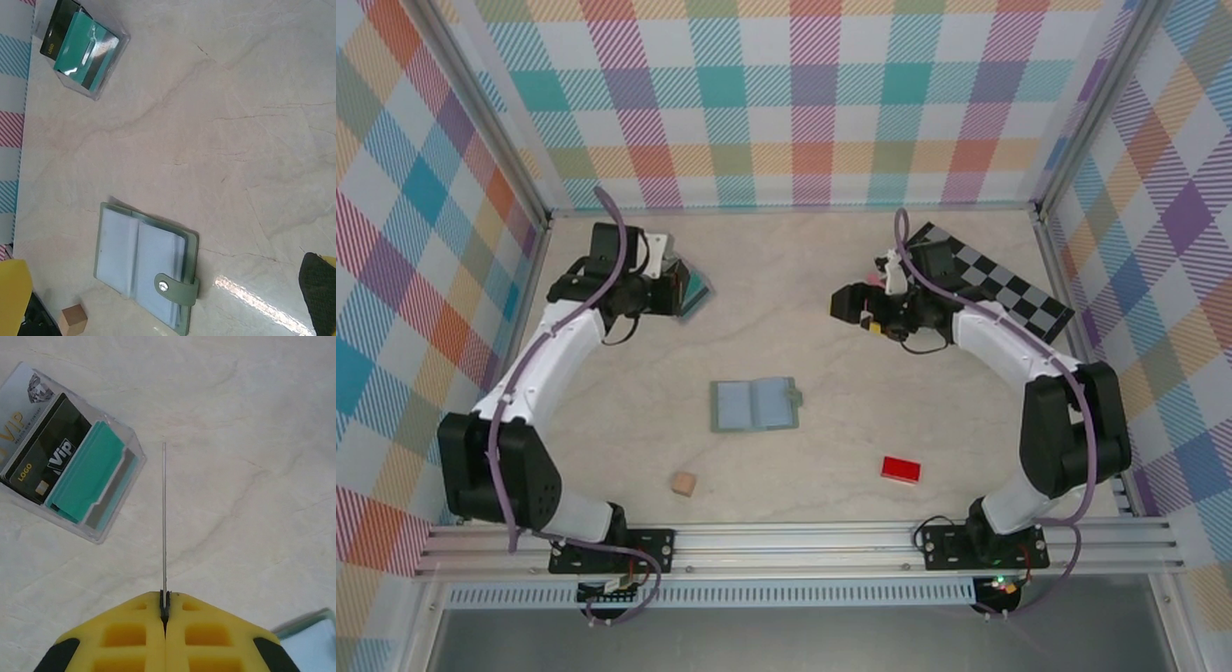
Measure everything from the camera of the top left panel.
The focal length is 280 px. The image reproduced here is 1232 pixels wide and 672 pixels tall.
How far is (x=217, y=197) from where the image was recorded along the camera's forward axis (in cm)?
24.9

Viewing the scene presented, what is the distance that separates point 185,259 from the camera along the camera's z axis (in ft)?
0.87

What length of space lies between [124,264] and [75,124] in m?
0.25

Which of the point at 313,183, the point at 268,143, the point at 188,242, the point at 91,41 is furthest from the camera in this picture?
the point at 91,41

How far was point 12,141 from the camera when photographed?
68.4 centimetres

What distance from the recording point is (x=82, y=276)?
42.1 cm

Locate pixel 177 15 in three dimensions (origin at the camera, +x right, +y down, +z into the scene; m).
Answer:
(0.010, -0.162, 0.290)

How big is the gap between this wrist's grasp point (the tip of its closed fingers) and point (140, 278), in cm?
23.1

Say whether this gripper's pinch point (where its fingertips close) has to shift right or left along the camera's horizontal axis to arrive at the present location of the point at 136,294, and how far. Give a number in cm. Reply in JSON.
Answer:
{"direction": "left", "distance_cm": 3.7}

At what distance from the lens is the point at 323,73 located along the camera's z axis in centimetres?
18.9

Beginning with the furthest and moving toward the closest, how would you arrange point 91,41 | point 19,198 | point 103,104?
point 19,198 → point 103,104 → point 91,41

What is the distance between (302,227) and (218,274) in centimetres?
8.8

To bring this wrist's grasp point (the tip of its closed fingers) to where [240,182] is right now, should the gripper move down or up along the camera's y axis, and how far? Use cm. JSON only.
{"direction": "up", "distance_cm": 2.3}

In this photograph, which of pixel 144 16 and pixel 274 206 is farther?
pixel 144 16

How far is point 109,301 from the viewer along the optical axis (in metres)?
0.37

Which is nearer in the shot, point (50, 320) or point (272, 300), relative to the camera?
point (272, 300)

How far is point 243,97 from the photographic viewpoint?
0.23m

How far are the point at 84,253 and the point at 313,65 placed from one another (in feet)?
1.25

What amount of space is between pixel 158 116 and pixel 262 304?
206 millimetres

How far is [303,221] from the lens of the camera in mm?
196

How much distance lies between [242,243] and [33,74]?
1.936 feet

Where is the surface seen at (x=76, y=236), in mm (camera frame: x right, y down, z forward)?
(-147, 110, 438)

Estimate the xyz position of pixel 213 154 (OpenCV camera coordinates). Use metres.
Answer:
(0.042, -0.012, 0.252)

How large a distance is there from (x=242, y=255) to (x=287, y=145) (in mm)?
96

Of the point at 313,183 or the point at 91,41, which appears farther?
the point at 91,41

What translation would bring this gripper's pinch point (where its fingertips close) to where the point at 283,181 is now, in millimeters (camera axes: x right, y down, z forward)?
(87, -25, 114)

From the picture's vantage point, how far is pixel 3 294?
7.8cm
